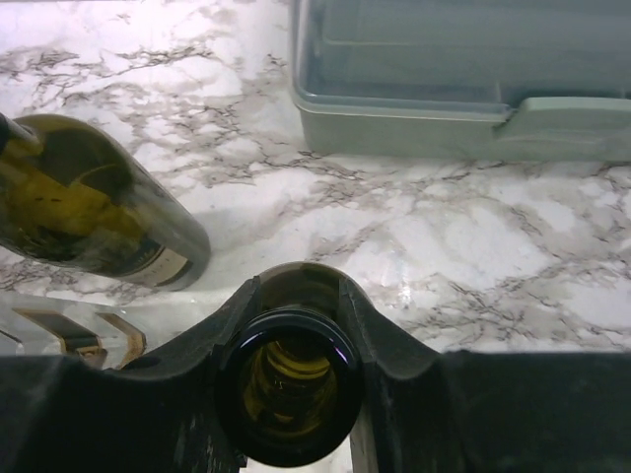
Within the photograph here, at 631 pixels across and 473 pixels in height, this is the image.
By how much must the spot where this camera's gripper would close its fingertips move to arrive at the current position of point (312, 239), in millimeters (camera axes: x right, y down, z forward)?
(-1, -19, 232)

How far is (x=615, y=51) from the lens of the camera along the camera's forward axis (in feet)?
0.82

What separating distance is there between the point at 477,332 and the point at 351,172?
199 mm

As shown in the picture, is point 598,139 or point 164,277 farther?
point 598,139

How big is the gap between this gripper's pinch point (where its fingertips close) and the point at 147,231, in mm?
123

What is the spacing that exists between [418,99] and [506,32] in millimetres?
71

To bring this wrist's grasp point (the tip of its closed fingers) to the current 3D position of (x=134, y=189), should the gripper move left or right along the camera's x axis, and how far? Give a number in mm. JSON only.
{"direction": "left", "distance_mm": 91}

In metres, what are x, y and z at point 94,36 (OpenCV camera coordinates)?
(-0.247, -0.223, 0.420)

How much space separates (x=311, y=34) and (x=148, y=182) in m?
0.14

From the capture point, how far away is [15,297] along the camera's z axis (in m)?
0.21

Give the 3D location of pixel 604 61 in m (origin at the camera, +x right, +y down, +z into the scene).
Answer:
(0.192, -0.119, 0.256)

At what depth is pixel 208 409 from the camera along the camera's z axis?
79 mm

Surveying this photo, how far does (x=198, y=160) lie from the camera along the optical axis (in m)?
0.39

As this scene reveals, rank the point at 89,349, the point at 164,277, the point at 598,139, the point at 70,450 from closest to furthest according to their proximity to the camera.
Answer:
the point at 70,450
the point at 89,349
the point at 164,277
the point at 598,139

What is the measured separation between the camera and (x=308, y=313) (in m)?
0.09

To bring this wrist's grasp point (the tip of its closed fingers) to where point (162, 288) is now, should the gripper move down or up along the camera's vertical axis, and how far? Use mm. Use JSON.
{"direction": "down", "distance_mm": 22}

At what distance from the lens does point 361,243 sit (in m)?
0.38

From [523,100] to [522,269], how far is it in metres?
0.17

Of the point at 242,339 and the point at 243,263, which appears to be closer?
the point at 242,339

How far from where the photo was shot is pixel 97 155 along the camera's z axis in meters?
0.18

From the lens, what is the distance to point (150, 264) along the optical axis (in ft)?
0.82

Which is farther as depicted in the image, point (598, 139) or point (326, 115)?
point (598, 139)

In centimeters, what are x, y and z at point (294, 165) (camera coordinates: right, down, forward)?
(-2.5, -7.6, 39.7)

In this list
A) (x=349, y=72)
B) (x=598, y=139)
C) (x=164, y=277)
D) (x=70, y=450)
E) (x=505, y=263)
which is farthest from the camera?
(x=505, y=263)

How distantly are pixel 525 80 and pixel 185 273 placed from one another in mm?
297

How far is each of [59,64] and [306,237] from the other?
32.7cm

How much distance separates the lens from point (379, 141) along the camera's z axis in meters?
0.36
